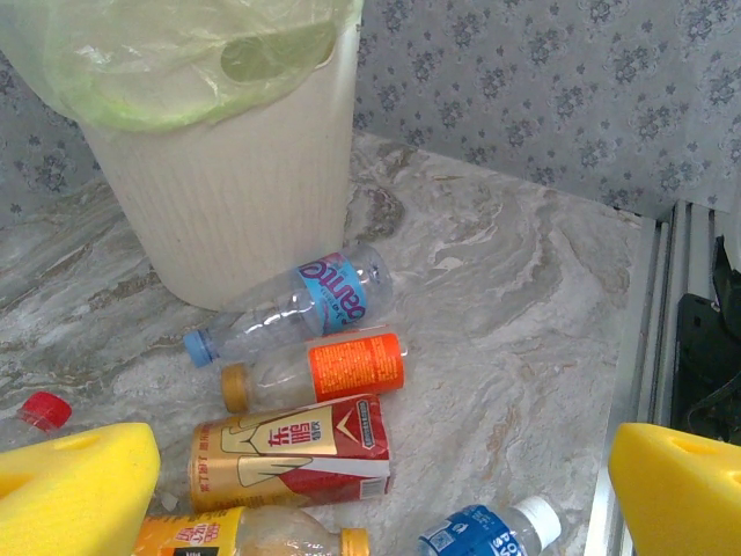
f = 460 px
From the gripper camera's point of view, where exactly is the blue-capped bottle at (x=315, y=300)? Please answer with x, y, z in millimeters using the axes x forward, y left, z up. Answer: (409, 54, -20)
